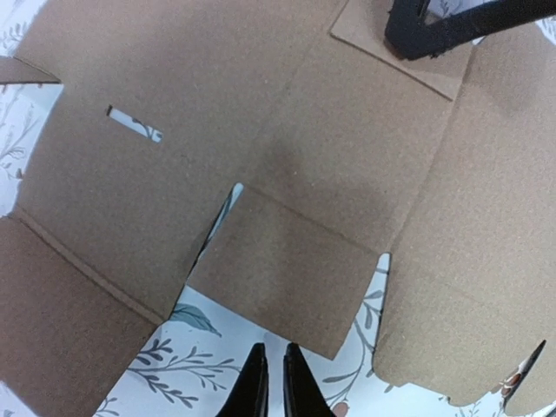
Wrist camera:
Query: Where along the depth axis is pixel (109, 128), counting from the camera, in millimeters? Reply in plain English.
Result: The distance between the lens and pixel (109, 128) is 109 mm.
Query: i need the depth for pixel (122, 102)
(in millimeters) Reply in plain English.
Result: Measured from the camera, pixel (122, 102) is 109 mm away.
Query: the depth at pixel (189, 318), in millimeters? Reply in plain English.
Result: Pixel (189, 318) sits 106 mm from the camera.
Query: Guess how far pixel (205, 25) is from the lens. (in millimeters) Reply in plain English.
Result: Pixel (205, 25) lies at roughly 106 mm from the camera.
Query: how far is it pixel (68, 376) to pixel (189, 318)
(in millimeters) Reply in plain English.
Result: Pixel (189, 318) lies at a distance from pixel (68, 376) of about 52 mm.
